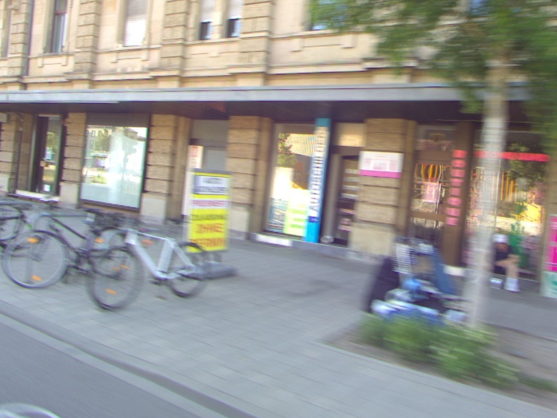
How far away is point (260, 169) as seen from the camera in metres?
12.7

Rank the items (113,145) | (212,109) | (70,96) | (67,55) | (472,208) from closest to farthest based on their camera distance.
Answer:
(472,208)
(212,109)
(70,96)
(113,145)
(67,55)

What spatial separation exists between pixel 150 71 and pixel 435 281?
446 inches

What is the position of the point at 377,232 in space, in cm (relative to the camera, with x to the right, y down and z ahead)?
(219, 50, 1051)

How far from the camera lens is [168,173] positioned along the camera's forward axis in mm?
14278

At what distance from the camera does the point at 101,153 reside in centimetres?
1629

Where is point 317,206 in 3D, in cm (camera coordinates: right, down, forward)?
(94, -6, 1157)

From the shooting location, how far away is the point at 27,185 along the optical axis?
1937 centimetres

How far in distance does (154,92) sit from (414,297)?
890 cm

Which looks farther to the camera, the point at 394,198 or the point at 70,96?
the point at 70,96

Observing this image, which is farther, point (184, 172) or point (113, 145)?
point (113, 145)

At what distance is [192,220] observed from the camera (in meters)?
7.43

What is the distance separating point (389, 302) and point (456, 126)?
5.22 meters

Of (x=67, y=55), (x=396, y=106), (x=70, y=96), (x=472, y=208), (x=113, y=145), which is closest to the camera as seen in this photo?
(x=396, y=106)

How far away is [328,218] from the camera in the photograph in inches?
478

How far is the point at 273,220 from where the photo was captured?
12845mm

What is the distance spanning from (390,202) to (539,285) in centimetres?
332

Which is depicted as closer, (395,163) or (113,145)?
(395,163)

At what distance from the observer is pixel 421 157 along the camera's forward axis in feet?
34.6

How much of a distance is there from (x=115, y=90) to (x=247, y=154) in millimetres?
3817

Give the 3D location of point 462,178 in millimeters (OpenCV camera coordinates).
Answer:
(3796, -594, 9703)

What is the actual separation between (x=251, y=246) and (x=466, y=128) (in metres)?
5.30

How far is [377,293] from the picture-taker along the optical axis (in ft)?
19.9
